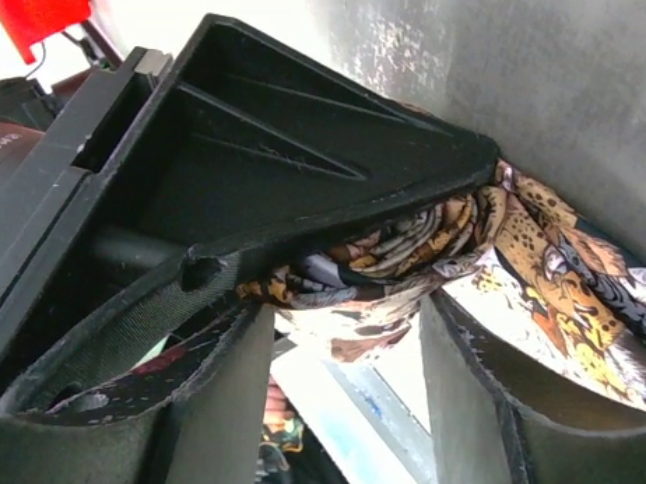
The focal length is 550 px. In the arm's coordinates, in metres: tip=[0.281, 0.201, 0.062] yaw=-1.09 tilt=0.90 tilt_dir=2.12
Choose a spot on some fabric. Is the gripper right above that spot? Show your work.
Fabric: pixel (529, 266)
Spot straight below the gripper: (472, 208)
Offset right in the image ≈ 0.025 m
Offset up in the image ≈ 0.005 m (as if seen from straight overhead; perspective puts the point's pixel below the landing spot)
Image right, in the arm's axes = (cos(yaw), sin(yaw)) = (cos(-1.09), sin(-1.09)) = (0.462, -0.887)
Image up, in the arm's axes = (-sin(yaw), cos(yaw)) = (0.887, 0.462)
Move = offset right × image right + offset up × image up = 0.025 × (0.462, -0.887) + 0.005 × (0.887, 0.462) = (0.016, -0.020) m
Goal = tip + move = (0.281, 0.201) + (0.016, -0.020) = (0.297, 0.181) m
Length of the move = √(0.016² + (-0.020)²) = 0.026 m
Lined up (within 0.02 m)? 0.026 ≥ 0.02, so no
